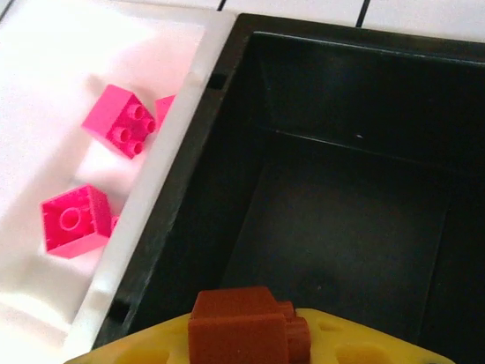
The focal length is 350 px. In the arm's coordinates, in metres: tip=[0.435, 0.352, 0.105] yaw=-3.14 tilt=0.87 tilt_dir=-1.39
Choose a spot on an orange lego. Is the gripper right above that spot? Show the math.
Orange lego: pixel (240, 347)
Going straight down, the gripper lands at: (251, 329)
Error right in the picture ≈ 0.004 m
Error up in the picture ≈ -0.004 m
Picture right, in the arm's axes = (cos(yaw), sin(yaw)) = (cos(-3.14), sin(-3.14)) = (-1.000, -0.002)
Picture up, in the arm's axes = (-sin(yaw), cos(yaw)) = (0.002, -1.000)
Move = error right · picture right + error up · picture up = 0.004 · (-1.000, -0.002) + (-0.004) · (0.002, -1.000) = (-0.004, 0.004) m
Target = tip + move = (0.435, 0.352) + (-0.004, 0.004) = (0.431, 0.356) m
Distance to move = √((-0.004)² + 0.004²) = 0.006 m
Lined up (within 0.02 m)? 0.006 < 0.02, so yes
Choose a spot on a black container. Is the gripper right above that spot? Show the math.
Black container: pixel (350, 224)
Going straight down, the gripper lands at: (251, 329)
Error right in the picture ≈ 0.037 m
Error up in the picture ≈ 0.053 m
Picture right, in the arm's axes = (cos(yaw), sin(yaw)) = (cos(-3.14), sin(-3.14)) = (-1.000, -0.002)
Picture up, in the arm's axes = (-sin(yaw), cos(yaw)) = (0.002, -1.000)
Move = error right · picture right + error up · picture up = 0.037 · (-1.000, -0.002) + 0.053 · (0.002, -1.000) = (-0.037, -0.053) m
Target = tip + move = (0.435, 0.352) + (-0.037, -0.053) = (0.398, 0.299) m
Distance to move = √((-0.037)² + (-0.053)²) = 0.065 m
Lined up (within 0.02 m)? 0.065 ≥ 0.02, so no
